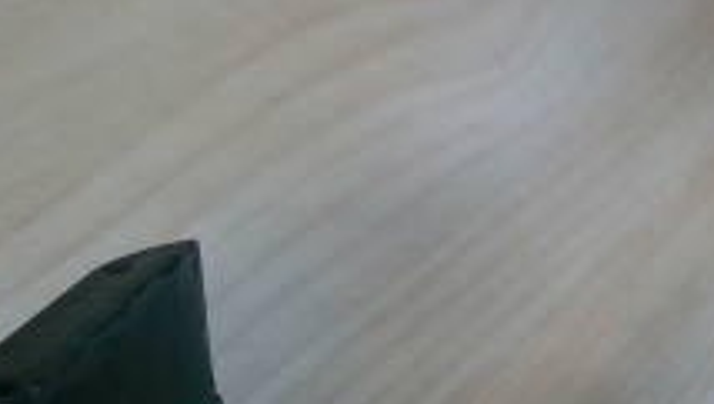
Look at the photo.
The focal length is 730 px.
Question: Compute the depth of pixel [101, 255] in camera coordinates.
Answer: 14.8 centimetres

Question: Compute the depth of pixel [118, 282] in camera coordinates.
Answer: 8.5 centimetres

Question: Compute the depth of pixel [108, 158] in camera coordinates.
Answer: 15.8 centimetres

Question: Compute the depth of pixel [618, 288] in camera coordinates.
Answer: 13.7 centimetres

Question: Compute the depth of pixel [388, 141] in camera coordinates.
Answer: 15.6 centimetres

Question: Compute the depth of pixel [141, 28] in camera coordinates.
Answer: 17.5 centimetres

